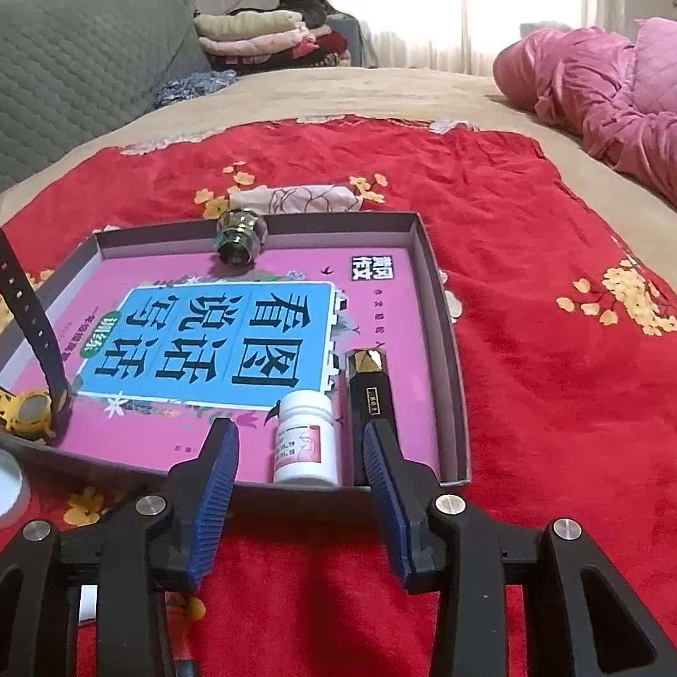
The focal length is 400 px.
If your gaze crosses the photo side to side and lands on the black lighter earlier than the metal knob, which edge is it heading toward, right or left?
left
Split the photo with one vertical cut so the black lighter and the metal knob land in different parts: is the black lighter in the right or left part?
right
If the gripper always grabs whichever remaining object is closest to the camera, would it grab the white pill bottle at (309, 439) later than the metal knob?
no
